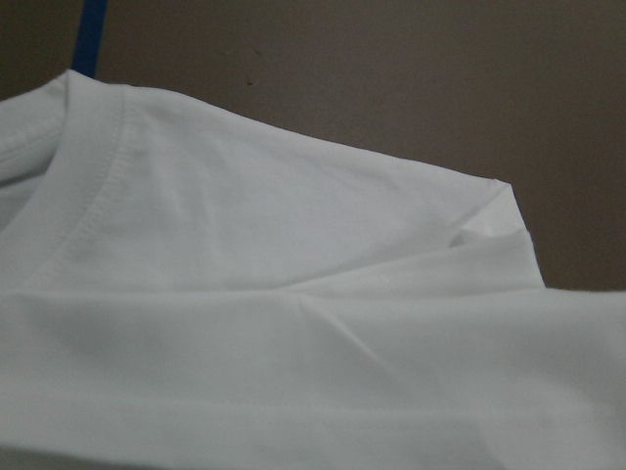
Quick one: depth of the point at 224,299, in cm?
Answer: 17.1 cm
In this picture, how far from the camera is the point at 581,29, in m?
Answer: 0.313 m
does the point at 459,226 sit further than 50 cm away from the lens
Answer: Nope
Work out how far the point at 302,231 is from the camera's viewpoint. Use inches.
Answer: 7.5 in
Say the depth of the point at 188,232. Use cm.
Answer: 17.9 cm
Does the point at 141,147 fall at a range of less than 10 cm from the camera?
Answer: Nope
